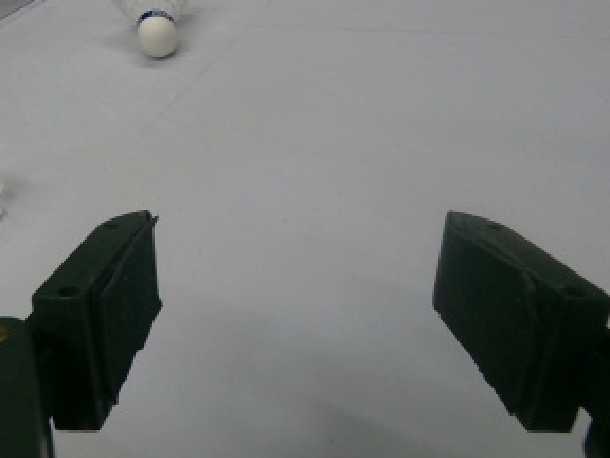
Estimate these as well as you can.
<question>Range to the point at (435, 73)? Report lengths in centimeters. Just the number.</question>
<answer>25.4</answer>
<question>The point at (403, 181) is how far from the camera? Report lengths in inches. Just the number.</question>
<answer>7.7</answer>
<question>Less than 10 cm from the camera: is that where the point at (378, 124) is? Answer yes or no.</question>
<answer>No.</answer>
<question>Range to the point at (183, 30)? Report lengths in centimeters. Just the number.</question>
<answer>32.6</answer>
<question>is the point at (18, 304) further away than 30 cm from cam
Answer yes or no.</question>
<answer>No.</answer>
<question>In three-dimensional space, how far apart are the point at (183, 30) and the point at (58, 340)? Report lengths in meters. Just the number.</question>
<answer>0.311</answer>
